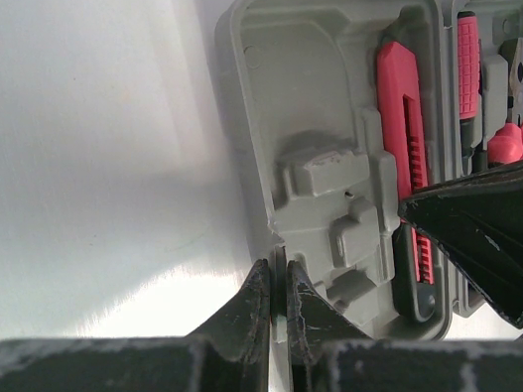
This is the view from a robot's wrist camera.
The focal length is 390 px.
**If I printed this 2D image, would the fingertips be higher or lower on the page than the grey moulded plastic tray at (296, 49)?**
lower

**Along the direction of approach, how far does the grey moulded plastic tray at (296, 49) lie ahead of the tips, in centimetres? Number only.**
8.2

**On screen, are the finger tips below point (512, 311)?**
no

